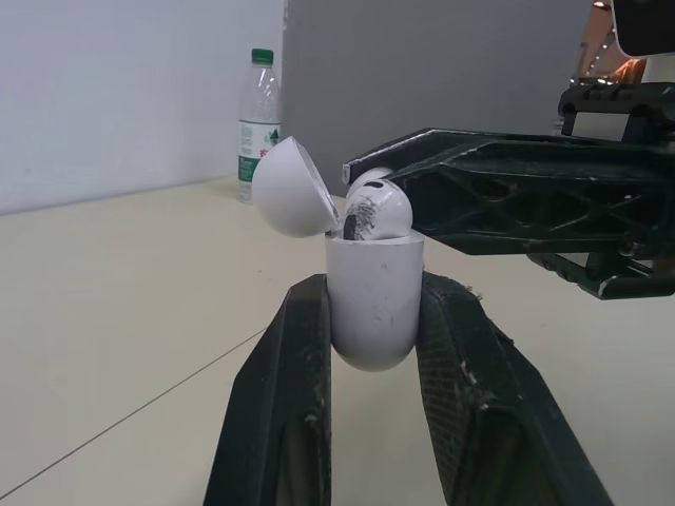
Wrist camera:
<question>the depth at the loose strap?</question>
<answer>Not visible</answer>
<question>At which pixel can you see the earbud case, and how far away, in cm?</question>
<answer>(371, 300), 7.9 cm</answer>
